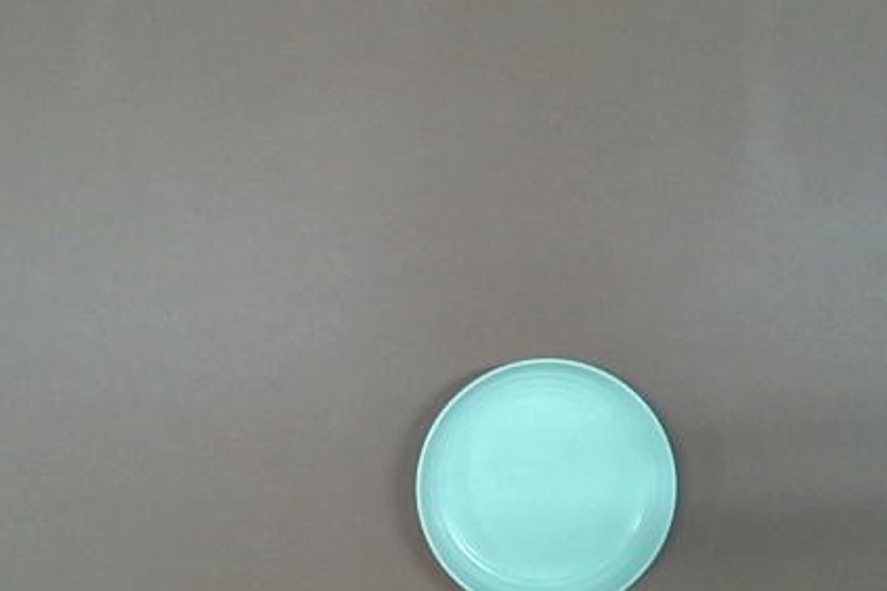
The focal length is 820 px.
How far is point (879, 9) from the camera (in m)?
0.63
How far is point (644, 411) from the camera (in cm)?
61.8
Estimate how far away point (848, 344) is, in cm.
64.0
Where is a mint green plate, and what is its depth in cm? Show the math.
Pixel: (548, 468)
Edge pixels: (418, 487), (676, 487)
Apparent size = 676 - 418 = 258 px
Real size ≈ 19.7 cm
Depth = focal length × real size / apparent size = 820 × 19.7 / 258 = 62.6 cm
